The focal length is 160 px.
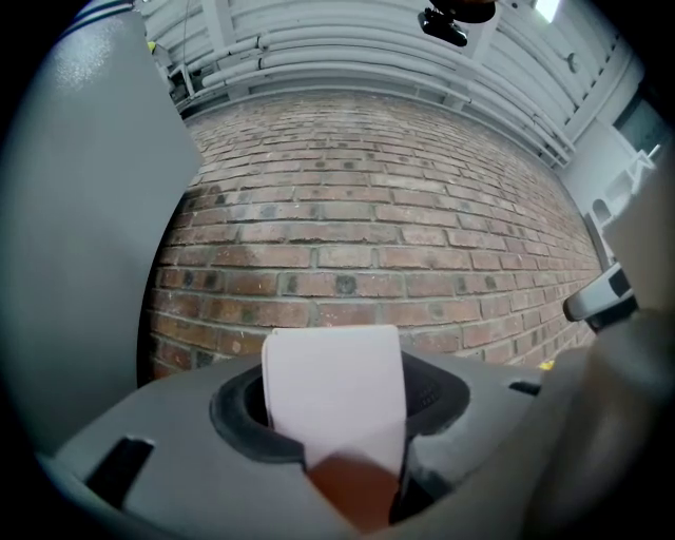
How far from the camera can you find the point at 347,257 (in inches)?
12.45

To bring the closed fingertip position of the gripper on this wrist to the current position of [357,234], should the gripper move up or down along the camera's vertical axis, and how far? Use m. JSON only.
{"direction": "up", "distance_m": 0.124}

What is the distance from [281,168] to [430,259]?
47.1 centimetres

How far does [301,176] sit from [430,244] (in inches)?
14.77

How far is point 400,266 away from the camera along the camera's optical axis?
0.313 m

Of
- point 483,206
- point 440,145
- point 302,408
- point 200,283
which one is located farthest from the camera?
point 440,145

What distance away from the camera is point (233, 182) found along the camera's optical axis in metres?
0.389

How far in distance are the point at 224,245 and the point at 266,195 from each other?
0.535 feet

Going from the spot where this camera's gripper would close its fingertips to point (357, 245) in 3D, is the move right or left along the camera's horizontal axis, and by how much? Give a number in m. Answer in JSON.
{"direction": "right", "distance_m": 0.028}

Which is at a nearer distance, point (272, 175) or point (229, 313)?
point (229, 313)

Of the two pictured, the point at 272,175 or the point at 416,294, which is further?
the point at 272,175

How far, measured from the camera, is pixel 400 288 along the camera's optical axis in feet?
0.978

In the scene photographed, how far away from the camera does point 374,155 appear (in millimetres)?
440

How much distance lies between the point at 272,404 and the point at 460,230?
48.6cm

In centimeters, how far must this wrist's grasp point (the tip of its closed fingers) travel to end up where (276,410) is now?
6.6

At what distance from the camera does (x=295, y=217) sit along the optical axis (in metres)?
0.346

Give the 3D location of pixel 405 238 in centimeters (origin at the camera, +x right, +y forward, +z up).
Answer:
(14.7, 33.6, 6.4)

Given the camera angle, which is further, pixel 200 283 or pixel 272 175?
pixel 272 175

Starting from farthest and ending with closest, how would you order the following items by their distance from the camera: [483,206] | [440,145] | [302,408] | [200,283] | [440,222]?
[440,145]
[483,206]
[440,222]
[200,283]
[302,408]

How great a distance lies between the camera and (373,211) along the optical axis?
36.0 cm

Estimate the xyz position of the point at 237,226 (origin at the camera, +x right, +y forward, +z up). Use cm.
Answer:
(-24.2, 33.6, 9.9)

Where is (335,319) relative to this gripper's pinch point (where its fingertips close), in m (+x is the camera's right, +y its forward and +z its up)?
(-0.015, 0.165, -0.038)

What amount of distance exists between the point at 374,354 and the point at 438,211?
429mm

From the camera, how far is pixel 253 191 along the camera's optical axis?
37.5cm

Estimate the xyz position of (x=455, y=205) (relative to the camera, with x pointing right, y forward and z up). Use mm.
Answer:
(333, 384, 180)

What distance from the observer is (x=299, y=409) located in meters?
0.065
